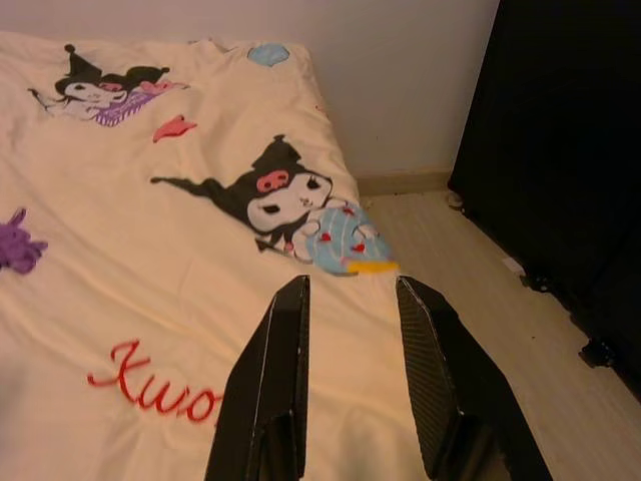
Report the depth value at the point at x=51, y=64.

approximately 808 millimetres

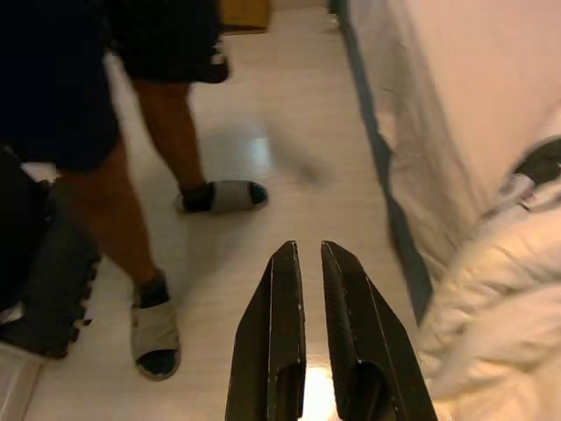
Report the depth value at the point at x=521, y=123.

approximately 527 millimetres

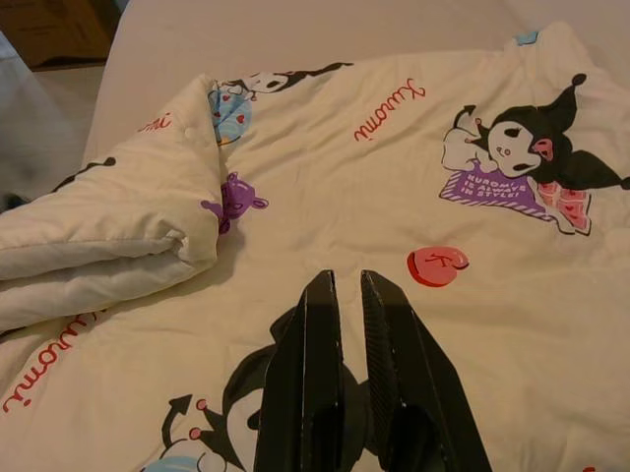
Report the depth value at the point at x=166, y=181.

approximately 499 millimetres

